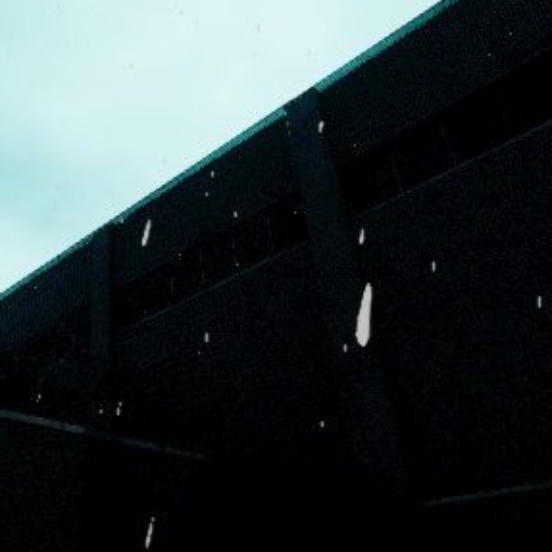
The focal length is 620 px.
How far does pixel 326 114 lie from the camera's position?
15767 millimetres

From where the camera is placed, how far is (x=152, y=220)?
61.5 ft

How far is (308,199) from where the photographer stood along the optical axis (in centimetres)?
1489

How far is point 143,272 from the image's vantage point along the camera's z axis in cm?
1817

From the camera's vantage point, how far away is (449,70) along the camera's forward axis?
1402 centimetres

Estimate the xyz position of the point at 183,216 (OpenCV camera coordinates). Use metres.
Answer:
(-2.70, -1.76, 17.87)

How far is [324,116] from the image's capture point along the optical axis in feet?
51.3

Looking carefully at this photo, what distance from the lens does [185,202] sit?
59.1 feet

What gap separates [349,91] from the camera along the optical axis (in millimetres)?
15558

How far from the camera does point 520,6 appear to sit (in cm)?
1350

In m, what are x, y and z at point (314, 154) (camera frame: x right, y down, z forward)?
(0.89, -2.94, 15.25)
